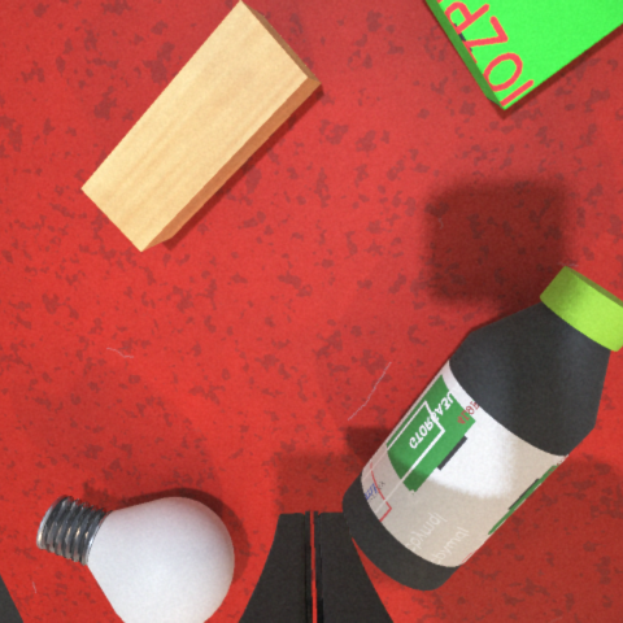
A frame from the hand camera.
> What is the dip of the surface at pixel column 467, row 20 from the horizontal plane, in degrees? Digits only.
14
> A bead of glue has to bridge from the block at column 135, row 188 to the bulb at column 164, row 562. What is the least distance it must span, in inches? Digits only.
4.6
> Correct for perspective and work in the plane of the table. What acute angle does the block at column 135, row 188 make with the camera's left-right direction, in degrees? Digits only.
43
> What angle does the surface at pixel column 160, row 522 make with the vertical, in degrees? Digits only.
12
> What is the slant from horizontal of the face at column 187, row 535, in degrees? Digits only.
74
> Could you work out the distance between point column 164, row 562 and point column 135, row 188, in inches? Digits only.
5.9
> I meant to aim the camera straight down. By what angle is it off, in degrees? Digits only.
21
